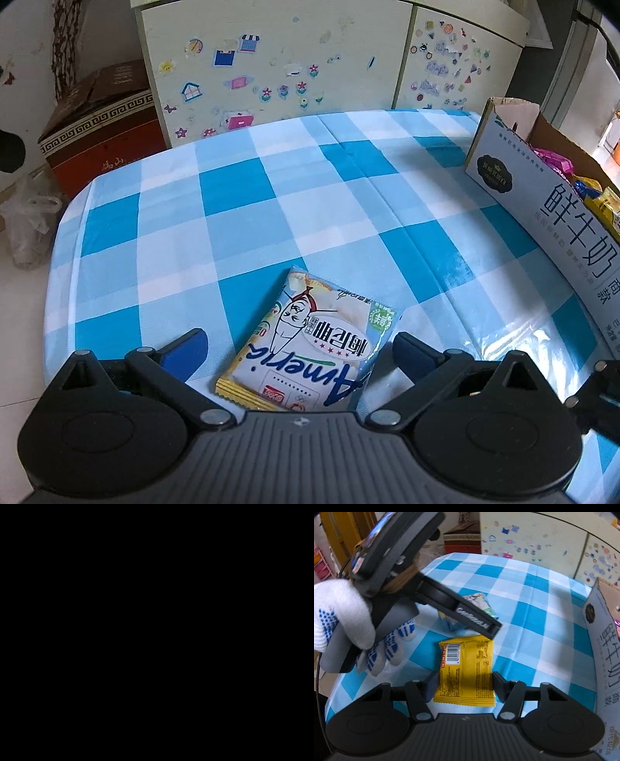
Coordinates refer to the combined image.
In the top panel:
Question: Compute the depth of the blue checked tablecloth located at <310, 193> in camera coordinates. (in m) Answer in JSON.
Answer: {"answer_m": 0.214}

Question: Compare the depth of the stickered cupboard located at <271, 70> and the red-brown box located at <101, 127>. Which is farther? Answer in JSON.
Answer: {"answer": "red-brown box"}

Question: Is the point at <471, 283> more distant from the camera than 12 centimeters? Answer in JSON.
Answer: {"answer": true}

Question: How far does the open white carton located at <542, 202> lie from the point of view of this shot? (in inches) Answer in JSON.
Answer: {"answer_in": 7.0}

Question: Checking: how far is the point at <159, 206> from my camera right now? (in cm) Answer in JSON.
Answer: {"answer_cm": 20.6}

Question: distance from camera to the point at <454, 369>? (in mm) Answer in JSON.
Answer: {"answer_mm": 76}

